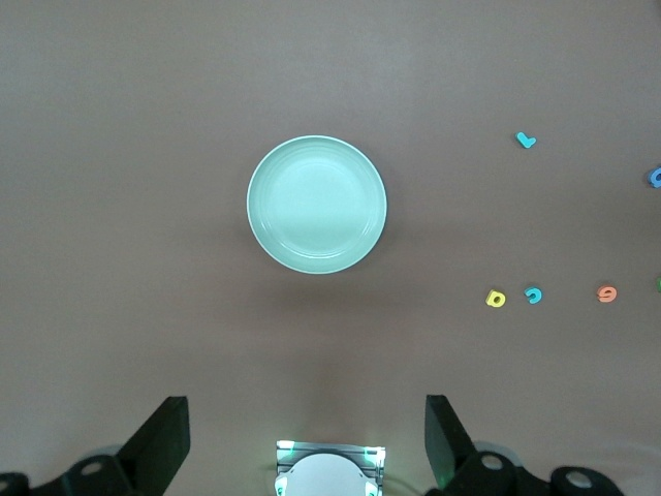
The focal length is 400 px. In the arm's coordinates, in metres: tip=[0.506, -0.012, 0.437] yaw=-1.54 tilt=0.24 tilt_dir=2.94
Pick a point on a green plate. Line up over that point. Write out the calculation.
Green plate: at (316, 204)
Going straight down, the gripper lands at: (343, 200)
Error right in the picture ≈ -0.039 m
Error up in the picture ≈ -0.006 m
Picture right, in the arm's axes = (cos(yaw), sin(yaw)) = (cos(-1.54), sin(-1.54)) = (0.031, -1.000)
Picture up, in the arm's axes = (-sin(yaw), cos(yaw)) = (1.000, 0.031)
Move = error right * picture right + error up * picture up = -0.039 * (0.031, -1.000) + (-0.006) * (1.000, 0.031) = (-0.007, 0.039) m
Target = tip + move = (0.506, -0.012) + (-0.007, 0.039) = (0.499, 0.027) m
Distance to move = sqrt((-0.007)^2 + 0.039^2) = 0.040 m
Lined up already (within 0.02 m)? 0.040 >= 0.02, so no
